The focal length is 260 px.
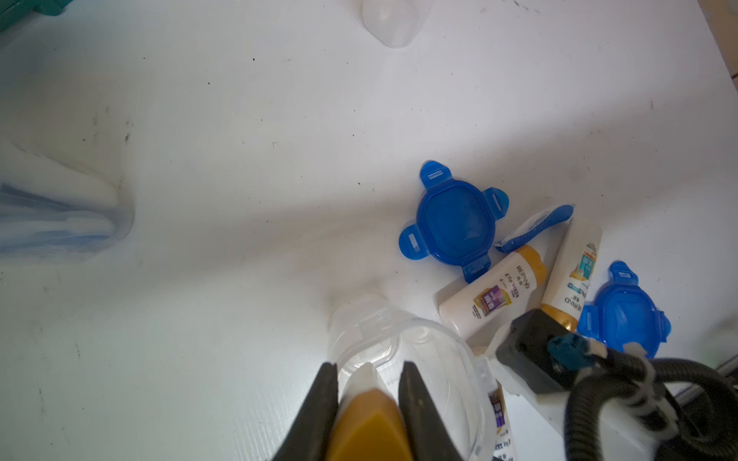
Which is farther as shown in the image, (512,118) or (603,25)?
(603,25)

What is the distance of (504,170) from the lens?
0.961ft

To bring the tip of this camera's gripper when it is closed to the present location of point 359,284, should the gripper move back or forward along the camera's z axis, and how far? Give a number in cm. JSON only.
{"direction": "forward", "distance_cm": 15.5}

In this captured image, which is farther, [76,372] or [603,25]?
[603,25]

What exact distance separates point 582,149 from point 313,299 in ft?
1.177

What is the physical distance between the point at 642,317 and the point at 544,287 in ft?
0.404

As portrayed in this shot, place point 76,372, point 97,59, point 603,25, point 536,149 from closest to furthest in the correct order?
point 76,372 < point 97,59 < point 536,149 < point 603,25

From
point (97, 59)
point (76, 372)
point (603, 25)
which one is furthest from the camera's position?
point (603, 25)

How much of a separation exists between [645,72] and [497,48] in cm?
22.5

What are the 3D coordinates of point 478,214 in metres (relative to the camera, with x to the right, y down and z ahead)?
(0.118, -0.015, 0.275)

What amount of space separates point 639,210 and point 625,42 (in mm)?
220

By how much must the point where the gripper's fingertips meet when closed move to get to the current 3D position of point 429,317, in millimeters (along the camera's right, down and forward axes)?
(62, 32, 164)

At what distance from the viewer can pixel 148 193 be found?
229 millimetres

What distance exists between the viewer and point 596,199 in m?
0.310

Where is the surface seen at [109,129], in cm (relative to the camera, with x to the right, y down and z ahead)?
(-23.1, -8.4, 23.0)

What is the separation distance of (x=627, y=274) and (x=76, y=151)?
0.576m

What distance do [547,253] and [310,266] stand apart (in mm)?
260

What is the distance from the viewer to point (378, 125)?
0.274 meters

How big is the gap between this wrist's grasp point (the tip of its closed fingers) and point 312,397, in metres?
0.030

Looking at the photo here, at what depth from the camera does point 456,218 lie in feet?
0.887

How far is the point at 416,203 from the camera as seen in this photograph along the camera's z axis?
27.0 centimetres

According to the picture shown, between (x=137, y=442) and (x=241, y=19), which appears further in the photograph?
(x=241, y=19)

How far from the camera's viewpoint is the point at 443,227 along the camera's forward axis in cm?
26.7

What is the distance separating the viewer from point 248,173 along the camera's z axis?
0.246 m

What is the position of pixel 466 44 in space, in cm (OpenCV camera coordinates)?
(11.7, -20.6, 30.6)

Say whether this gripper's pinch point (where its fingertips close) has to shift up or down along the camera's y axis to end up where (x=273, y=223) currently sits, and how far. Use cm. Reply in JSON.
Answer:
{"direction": "up", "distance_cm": 5.7}

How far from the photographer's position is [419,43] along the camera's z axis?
0.968 ft
